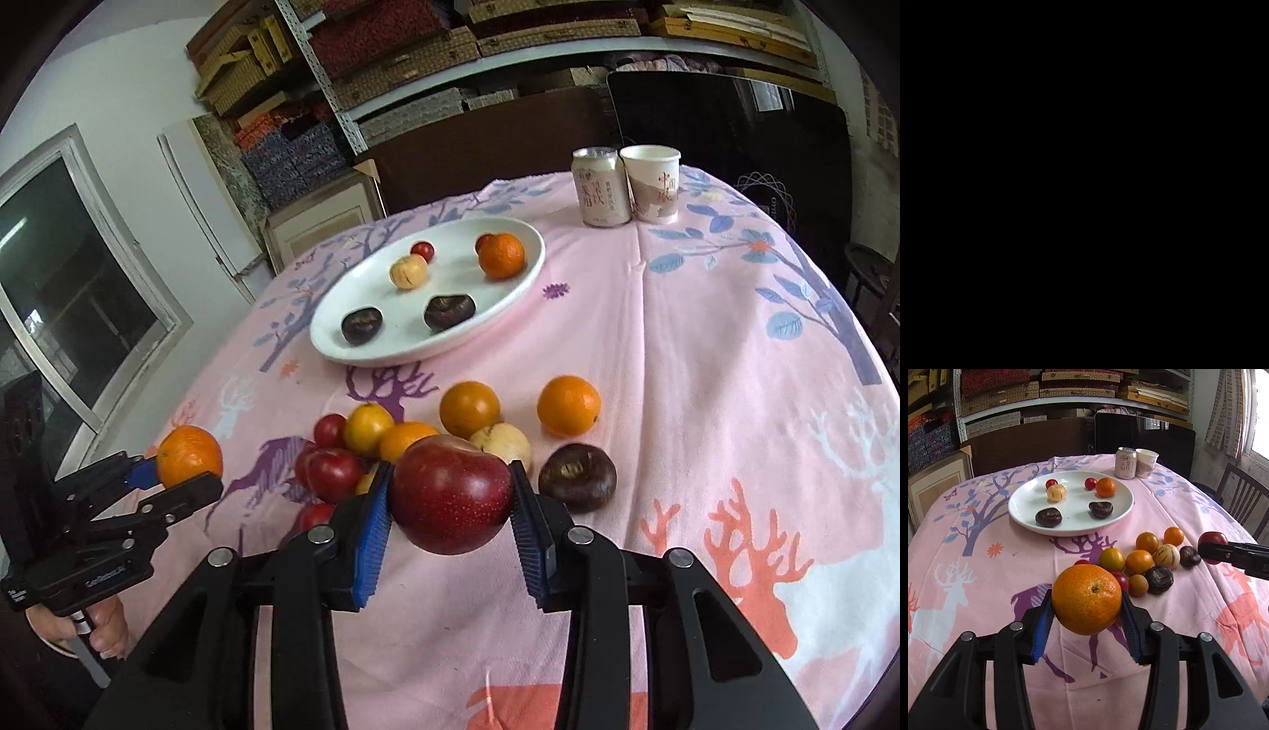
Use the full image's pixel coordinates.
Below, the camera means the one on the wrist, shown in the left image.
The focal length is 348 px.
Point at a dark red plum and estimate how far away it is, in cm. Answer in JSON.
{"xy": [451, 494], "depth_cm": 9.7}
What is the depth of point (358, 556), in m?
0.069
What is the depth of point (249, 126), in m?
1.052
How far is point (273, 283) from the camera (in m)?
0.654
